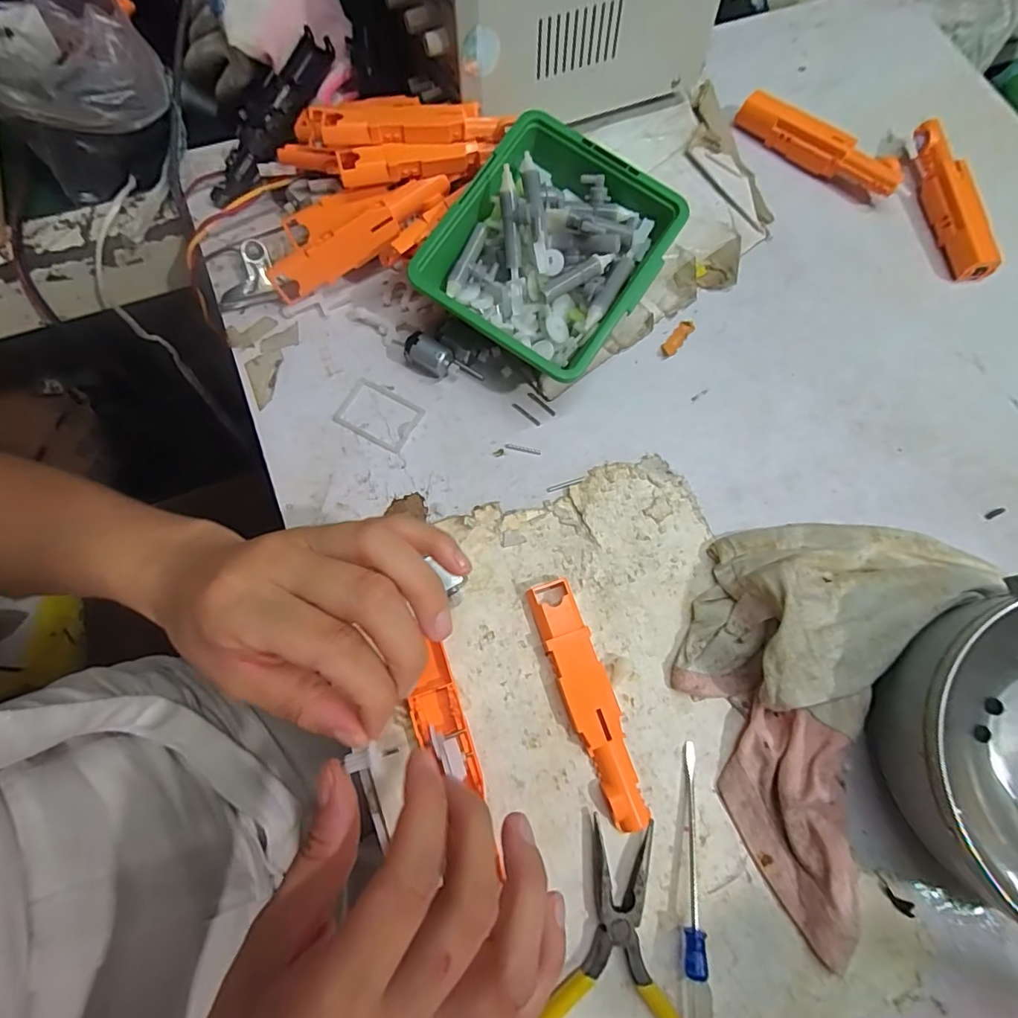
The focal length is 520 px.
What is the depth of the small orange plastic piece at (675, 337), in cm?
32.4
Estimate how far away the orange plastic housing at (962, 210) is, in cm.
35.0
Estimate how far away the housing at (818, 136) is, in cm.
36.3
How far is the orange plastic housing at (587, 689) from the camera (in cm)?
25.5
